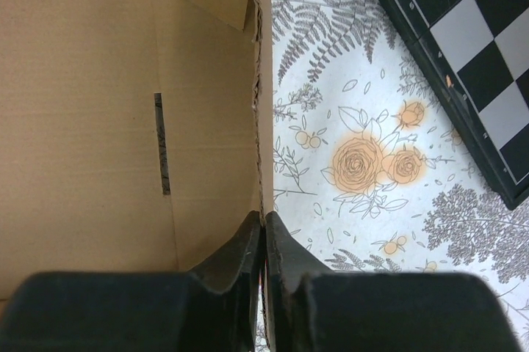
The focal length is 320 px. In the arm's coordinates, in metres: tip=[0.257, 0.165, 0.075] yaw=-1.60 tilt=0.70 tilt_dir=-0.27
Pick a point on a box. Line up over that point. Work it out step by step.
Box: pixel (65, 205)
Spot straight below the gripper: (247, 193)
Gap right in the image ≈ -0.109 m
Gap up in the image ≈ -0.004 m
Image right, in the arm's axes = (cos(yaw), sin(yaw)) = (cos(-1.60), sin(-1.60)) = (-0.029, -1.000)
Image up, in the arm's axes = (-sin(yaw), cos(yaw)) = (1.000, -0.029)
Move = gap right × image right + gap up × image up = -0.109 × (-0.029, -1.000) + (-0.004) × (1.000, -0.029) = (-0.001, 0.109) m
Target = tip + move = (0.257, 0.165) + (-0.001, 0.109) = (0.256, 0.274) m
Distance to move = √((-0.001)² + 0.109²) = 0.109 m
Lined up before moving (within 0.02 m)? 0.109 ≥ 0.02, so no
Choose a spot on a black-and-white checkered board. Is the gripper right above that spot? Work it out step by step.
Black-and-white checkered board: pixel (470, 38)
Spot straight below the gripper: (247, 193)
Gap right in the image ≈ 0.152 m
Gap up in the image ≈ 0.097 m
Image right, in the arm's axes = (cos(yaw), sin(yaw)) = (cos(-1.60), sin(-1.60)) = (-0.029, -1.000)
Image up, in the arm's axes = (-sin(yaw), cos(yaw)) = (1.000, -0.029)
Move = gap right × image right + gap up × image up = 0.152 × (-0.029, -1.000) + 0.097 × (1.000, -0.029) = (0.093, -0.155) m
Target = tip + move = (0.257, 0.165) + (0.093, -0.155) = (0.350, 0.010) m
Distance to move = √(0.093² + (-0.155)²) = 0.181 m
Lined up (within 0.02 m)? 0.181 ≥ 0.02, so no
